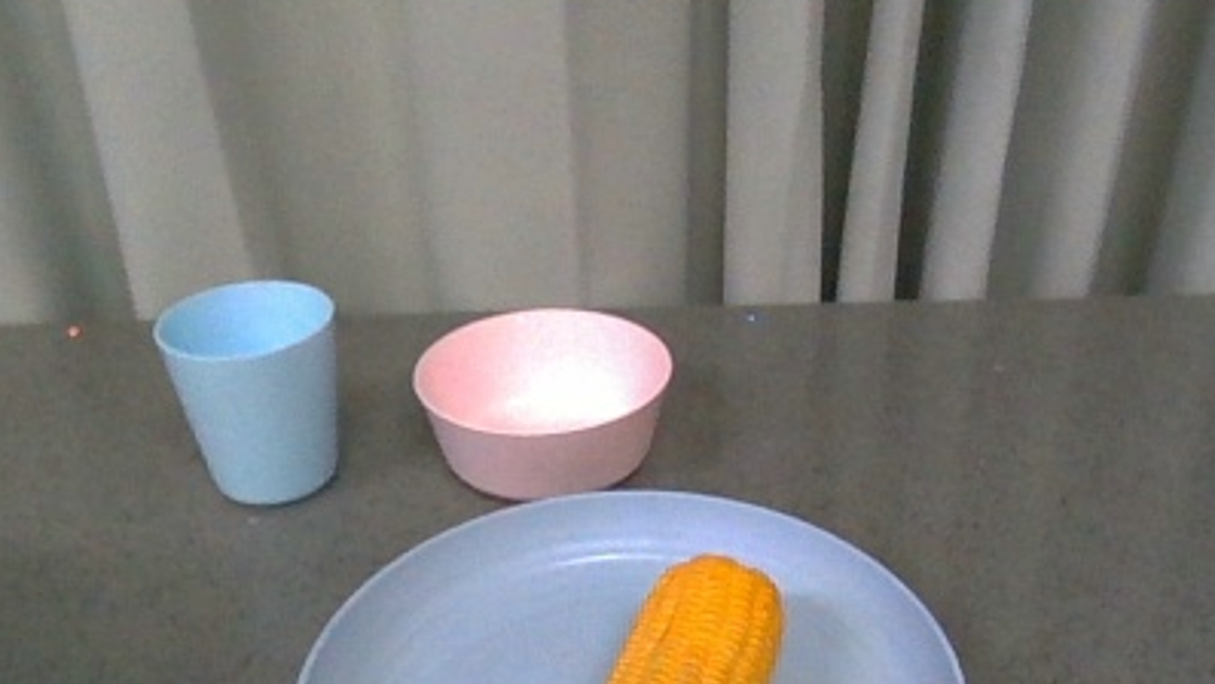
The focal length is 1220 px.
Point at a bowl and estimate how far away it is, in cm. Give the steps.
Location: (544, 398)
Endpoints: (431, 419), (667, 384)
Size in pixels = sqrt((667 - 431)**2 + (419 - 384)**2) = 239 px
Actual size ~ 10.7 cm
Distance from the camera = focal length * actual size / size in pixels = 1220 * 10.7 / 239 = 54.6 cm
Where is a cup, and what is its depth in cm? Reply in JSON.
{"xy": [245, 367], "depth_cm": 49.7}
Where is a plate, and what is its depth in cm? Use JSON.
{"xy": [450, 682], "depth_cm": 43.7}
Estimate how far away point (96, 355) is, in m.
0.671
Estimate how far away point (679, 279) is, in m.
0.726
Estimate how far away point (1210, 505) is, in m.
0.538
